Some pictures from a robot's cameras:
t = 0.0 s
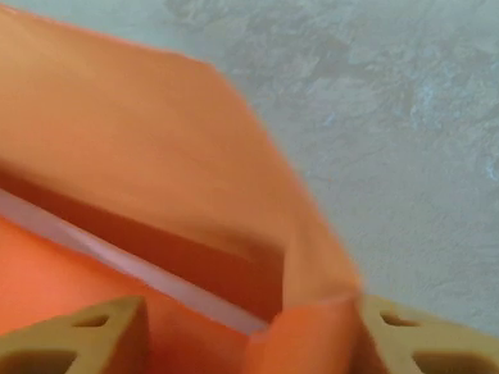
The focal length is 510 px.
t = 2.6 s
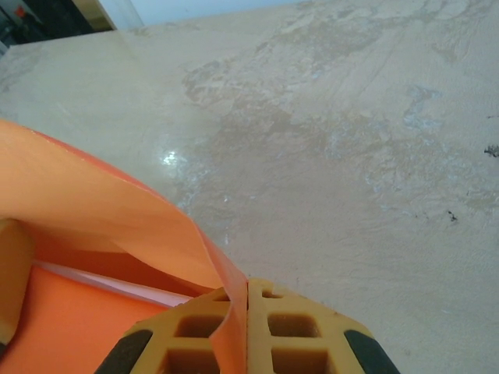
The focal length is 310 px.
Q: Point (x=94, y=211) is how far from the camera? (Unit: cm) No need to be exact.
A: 11 centimeters.
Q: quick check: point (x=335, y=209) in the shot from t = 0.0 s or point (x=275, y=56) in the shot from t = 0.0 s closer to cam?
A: Point (x=335, y=209) in the shot from t = 0.0 s.
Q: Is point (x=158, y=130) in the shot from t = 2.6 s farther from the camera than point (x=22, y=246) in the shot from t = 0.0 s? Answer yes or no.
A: Yes.
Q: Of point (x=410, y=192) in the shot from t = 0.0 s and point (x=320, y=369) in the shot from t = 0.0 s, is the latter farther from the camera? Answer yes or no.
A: No.
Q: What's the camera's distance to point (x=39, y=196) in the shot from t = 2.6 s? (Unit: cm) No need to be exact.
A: 11 centimeters.
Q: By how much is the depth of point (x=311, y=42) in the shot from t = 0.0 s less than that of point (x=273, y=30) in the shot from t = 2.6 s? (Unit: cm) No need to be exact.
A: 11 centimeters.
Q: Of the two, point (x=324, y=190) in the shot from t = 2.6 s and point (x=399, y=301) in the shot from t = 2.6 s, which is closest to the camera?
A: Point (x=399, y=301) in the shot from t = 2.6 s.
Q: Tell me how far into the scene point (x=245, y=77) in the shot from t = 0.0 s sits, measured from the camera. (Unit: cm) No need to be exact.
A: 31 centimeters.
